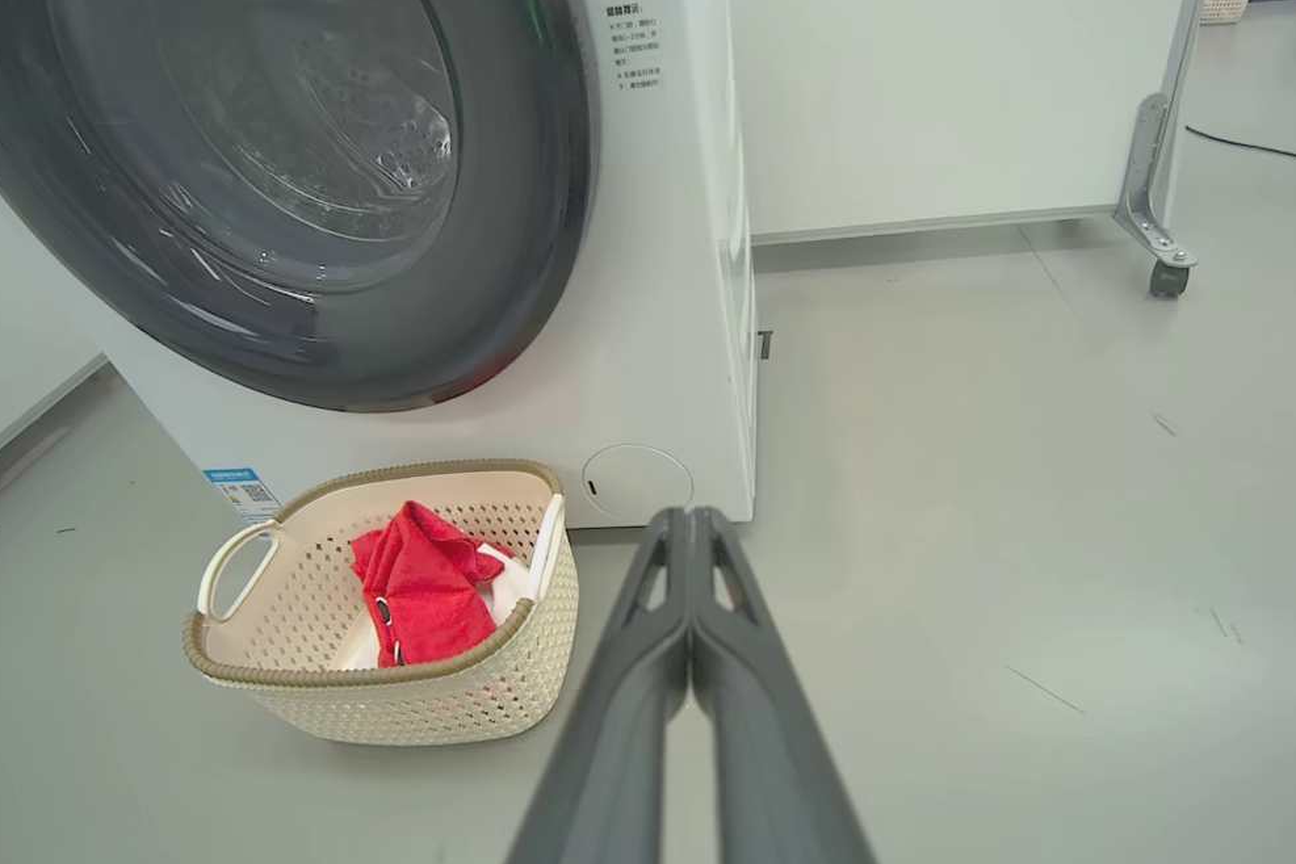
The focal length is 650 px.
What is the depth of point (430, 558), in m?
0.53
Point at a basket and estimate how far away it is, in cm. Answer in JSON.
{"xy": [473, 696], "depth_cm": 48.3}
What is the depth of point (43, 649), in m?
0.72
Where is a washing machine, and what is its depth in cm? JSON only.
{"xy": [385, 197], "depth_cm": 49.3}
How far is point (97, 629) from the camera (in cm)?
73.2
